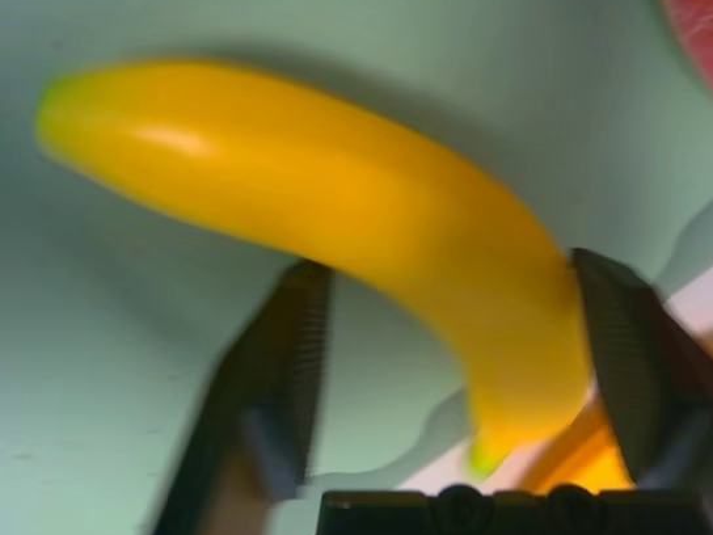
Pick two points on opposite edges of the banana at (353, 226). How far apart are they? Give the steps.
Physical size ≈ 13.0 cm
Opposite edges: (134, 63), (585, 398)
Apparent size = √((585 - 134)² + (398 - 63)²) = 562 px
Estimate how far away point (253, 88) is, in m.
0.104
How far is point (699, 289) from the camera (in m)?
0.175
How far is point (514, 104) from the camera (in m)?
0.128
